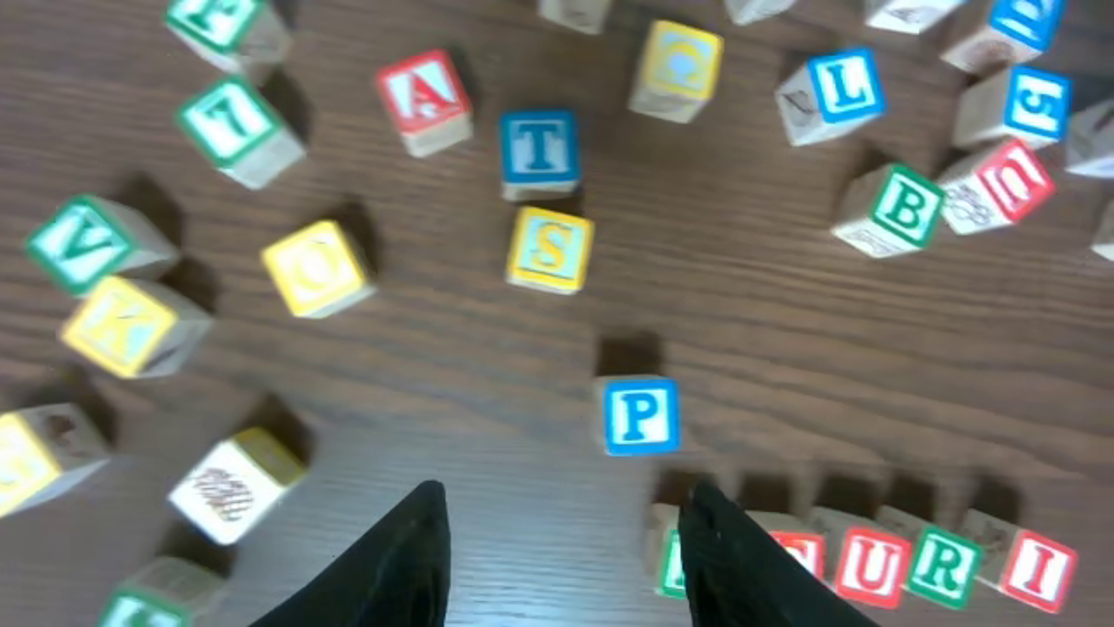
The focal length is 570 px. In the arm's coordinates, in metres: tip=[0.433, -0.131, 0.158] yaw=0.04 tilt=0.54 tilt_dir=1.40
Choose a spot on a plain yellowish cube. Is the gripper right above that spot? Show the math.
Plain yellowish cube: at (136, 328)
Going straight down, the gripper lands at: (513, 412)
Offset right in the picture ≈ -0.147 m
Offset up in the picture ≈ 0.035 m
Picture right, in the arm's axes = (cos(yaw), sin(yaw)) = (cos(0.04), sin(0.04)) = (0.999, 0.040)
Picture up, in the arm's axes = (-sin(yaw), cos(yaw)) = (-0.040, 0.999)
Move = offset right × picture right + offset up × picture up = -0.147 × (0.999, 0.040) + 0.035 × (-0.040, 0.999) = (-0.148, 0.029) m
New position = tip + move = (0.433, -0.131) + (-0.148, 0.029) = (0.285, -0.102) m
Distance to move = √((-0.148)² + 0.029²) = 0.151 m
Lined up (within 0.02 m)? 0.151 ≥ 0.02, so no
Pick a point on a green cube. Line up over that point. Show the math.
Green cube: at (246, 140)
Going straight down, the gripper lands at: (513, 412)
Offset right in the picture ≈ -0.109 m
Offset up in the picture ≈ 0.109 m
Picture right, in the arm's axes = (cos(yaw), sin(yaw)) = (cos(0.04), sin(0.04)) = (0.999, 0.040)
Picture up, in the arm's axes = (-sin(yaw), cos(yaw)) = (-0.040, 0.999)
Move = offset right × picture right + offset up × picture up = -0.109 × (0.999, 0.040) + 0.109 × (-0.040, 0.999) = (-0.113, 0.105) m
New position = tip + move = (0.433, -0.131) + (-0.113, 0.105) = (0.320, -0.026) m
Distance to move = √((-0.113)² + 0.105²) = 0.154 m
Already lined up (within 0.02 m)? 0.154 ≥ 0.02, so no
